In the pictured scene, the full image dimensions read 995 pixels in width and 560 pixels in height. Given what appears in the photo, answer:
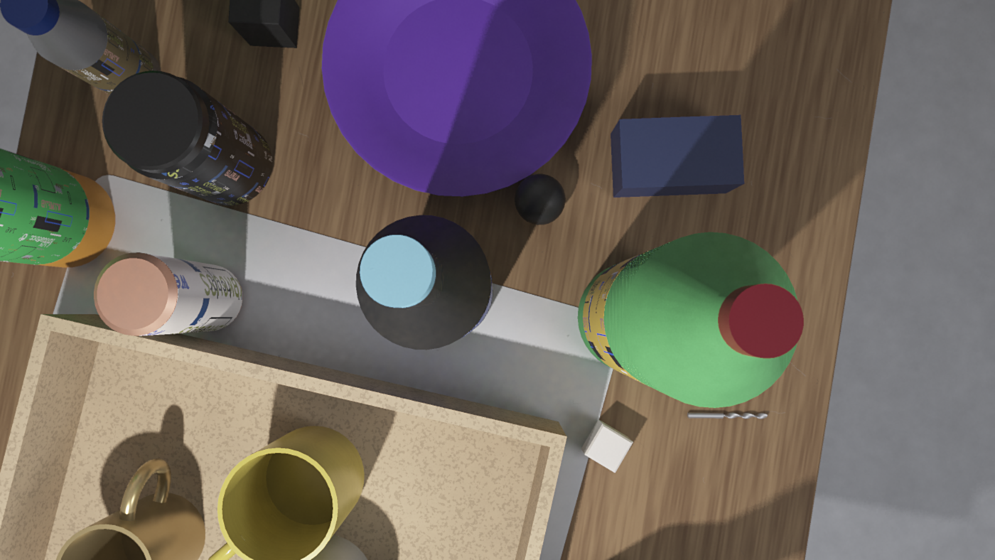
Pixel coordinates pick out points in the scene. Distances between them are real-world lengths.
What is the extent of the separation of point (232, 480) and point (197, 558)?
0.134 m

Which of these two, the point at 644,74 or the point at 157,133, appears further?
the point at 644,74

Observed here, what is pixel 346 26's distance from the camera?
61.4cm

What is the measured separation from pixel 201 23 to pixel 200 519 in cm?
39.7

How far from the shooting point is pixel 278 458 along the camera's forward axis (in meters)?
0.610

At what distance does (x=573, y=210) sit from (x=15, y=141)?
1.425m

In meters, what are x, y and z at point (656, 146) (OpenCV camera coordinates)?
(0.119, -0.100, 0.581)

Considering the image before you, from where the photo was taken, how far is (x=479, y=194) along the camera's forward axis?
0.627 m

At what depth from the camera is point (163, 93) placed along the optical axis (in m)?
0.481

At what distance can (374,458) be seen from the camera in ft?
2.014

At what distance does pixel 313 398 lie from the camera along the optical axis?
616 millimetres

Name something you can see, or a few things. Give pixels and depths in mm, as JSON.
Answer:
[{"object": "plate", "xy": [456, 87], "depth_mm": 626}]

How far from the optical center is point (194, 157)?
49.1 centimetres

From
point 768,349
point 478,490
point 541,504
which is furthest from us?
point 478,490

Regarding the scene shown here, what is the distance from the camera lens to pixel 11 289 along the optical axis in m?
0.624

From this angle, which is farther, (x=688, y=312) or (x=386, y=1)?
(x=386, y=1)

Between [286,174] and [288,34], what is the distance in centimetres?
10.9

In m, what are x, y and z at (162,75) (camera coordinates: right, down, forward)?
(-0.208, -0.127, 0.482)
